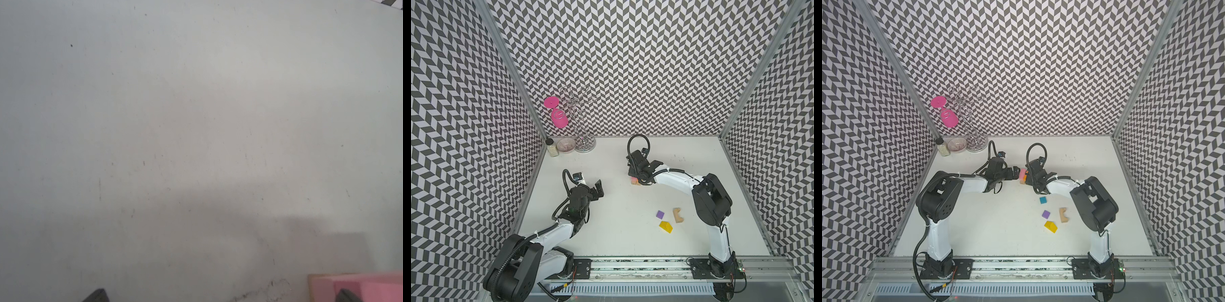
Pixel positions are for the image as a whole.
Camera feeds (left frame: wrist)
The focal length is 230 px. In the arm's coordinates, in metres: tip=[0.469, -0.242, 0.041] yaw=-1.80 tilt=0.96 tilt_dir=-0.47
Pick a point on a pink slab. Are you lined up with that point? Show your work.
Pink slab: at (380, 300)
Going straight down, the gripper lands at: (202, 299)
Gap right in the picture: about 0.068 m
Gap up in the picture: about -0.001 m
Picture right, in the arm's axes = (cos(yaw), sin(yaw)) = (cos(-1.80), sin(-1.80)) = (-0.227, -0.974)
Picture up, in the arm's axes = (-sin(yaw), cos(yaw)) = (0.974, -0.227)
Move = gap right * picture right + gap up * picture up = 0.068 * (-0.227, -0.974) + (-0.001) * (0.974, -0.227) = (-0.016, -0.066) m
New position = tip + move = (0.469, -0.242) + (-0.016, -0.066) = (0.453, -0.308) m
Distance to move = sqrt((-0.016)^2 + (-0.066)^2) = 0.068 m
Lined up (within 0.02 m)? 0.068 >= 0.02, so no
